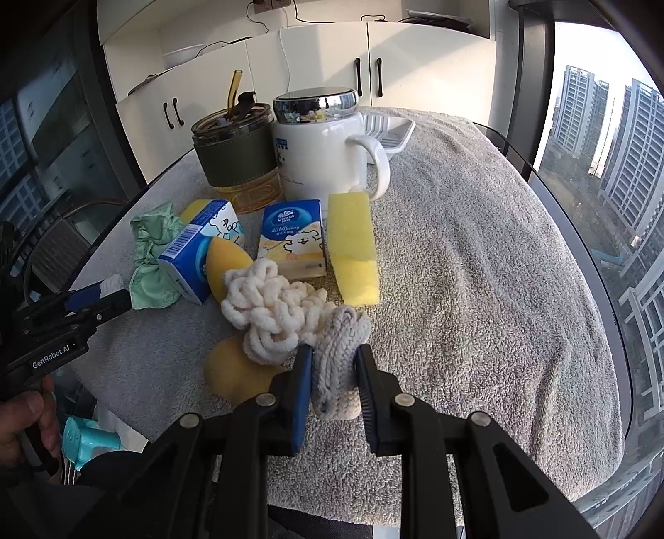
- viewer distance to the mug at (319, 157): 193 millimeters
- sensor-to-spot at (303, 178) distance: 211 millimeters
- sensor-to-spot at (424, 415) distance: 67 millimeters
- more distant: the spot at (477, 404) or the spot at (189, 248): the spot at (189, 248)
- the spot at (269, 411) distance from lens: 71 millimeters
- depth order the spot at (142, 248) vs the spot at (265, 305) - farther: the spot at (142, 248)
